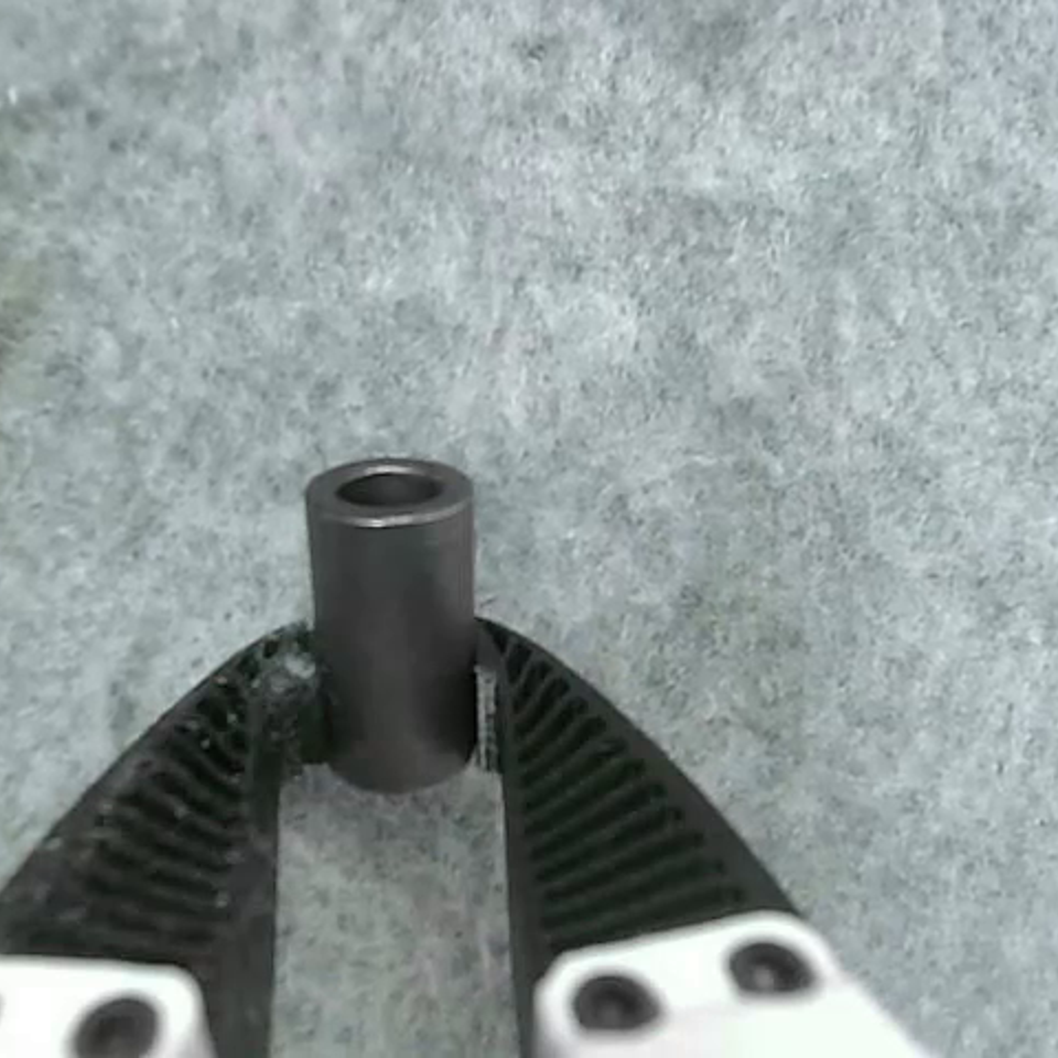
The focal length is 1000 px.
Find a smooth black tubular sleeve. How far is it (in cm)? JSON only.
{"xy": [389, 519], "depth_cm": 10.5}
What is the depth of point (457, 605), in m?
0.11
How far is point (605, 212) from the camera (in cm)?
14.7
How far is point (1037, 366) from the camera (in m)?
0.18
